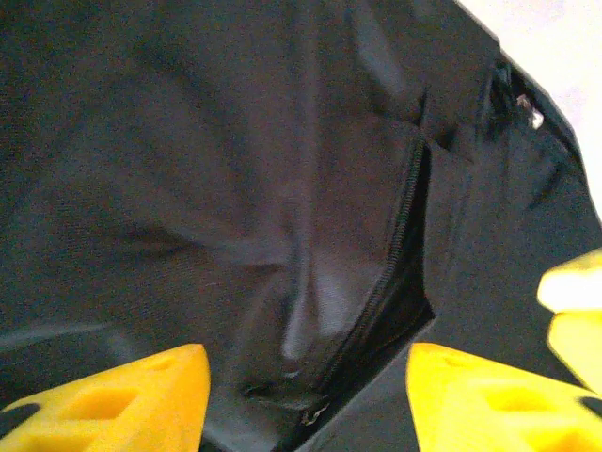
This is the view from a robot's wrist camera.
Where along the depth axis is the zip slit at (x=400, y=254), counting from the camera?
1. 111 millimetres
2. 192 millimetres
2
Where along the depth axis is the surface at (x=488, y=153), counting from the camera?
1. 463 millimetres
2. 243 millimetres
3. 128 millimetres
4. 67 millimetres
2
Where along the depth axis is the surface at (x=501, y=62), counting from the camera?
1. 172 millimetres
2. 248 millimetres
2
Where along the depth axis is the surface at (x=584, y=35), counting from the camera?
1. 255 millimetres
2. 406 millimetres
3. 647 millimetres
2
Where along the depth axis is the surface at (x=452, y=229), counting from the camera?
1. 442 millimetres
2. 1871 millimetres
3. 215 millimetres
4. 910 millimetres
3
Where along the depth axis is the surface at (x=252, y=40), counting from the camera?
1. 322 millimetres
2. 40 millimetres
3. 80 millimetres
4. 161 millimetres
4
